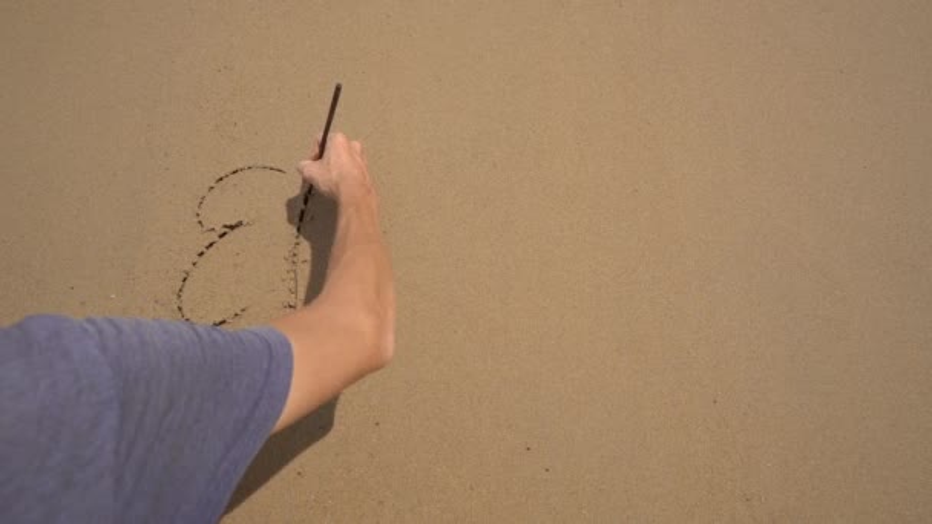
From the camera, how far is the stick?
Depth: 1.30 m.
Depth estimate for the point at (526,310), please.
The camera is 1.27 m from the point at (526,310).
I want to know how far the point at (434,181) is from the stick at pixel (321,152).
Looks like 0.19 m.
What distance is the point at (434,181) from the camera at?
That's 1.35 m.
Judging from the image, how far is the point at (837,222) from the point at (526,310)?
Estimated: 0.57 m.
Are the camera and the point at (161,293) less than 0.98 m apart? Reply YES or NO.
NO
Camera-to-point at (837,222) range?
Depth: 1.38 m.
